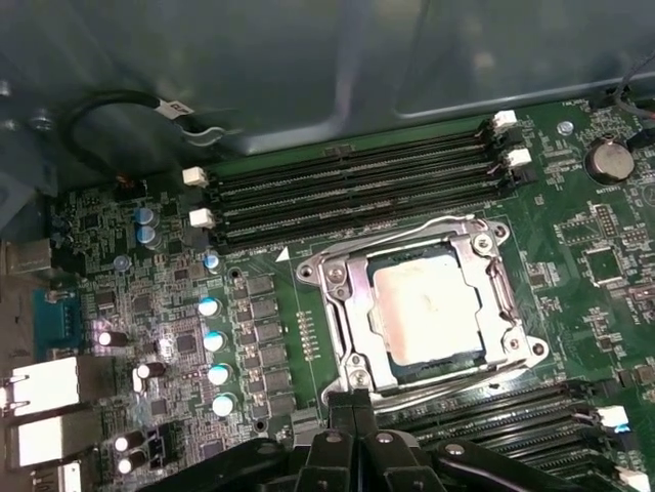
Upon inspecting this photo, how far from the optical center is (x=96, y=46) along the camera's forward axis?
0.12 metres

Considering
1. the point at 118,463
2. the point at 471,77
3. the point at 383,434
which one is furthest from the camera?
the point at 471,77

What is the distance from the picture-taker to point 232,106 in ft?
0.55

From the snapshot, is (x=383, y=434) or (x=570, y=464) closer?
(x=383, y=434)

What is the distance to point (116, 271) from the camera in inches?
7.26

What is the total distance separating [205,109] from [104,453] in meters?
0.15

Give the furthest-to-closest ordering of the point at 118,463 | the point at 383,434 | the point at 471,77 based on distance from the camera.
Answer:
the point at 471,77 > the point at 118,463 > the point at 383,434

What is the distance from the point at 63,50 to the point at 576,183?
222 mm

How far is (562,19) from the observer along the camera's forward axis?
155mm

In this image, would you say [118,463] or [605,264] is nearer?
[118,463]

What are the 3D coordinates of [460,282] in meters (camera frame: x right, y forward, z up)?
(0.060, 0.180, -0.014)

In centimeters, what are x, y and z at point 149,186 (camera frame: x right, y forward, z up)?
(-8.5, 19.5, 3.1)

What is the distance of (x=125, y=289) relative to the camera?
182mm

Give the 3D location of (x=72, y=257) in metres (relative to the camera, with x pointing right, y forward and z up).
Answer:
(-0.111, 0.176, -0.003)

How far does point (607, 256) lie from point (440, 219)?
0.273 feet

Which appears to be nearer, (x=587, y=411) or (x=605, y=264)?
(x=587, y=411)

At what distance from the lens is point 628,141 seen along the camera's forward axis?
20.7cm

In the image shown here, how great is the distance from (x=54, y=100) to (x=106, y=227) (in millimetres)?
65

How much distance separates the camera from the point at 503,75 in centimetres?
18.4

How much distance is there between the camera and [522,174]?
0.18 m

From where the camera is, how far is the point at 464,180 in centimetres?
19.6

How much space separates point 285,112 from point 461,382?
0.14 metres

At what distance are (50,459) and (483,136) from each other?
0.22 metres
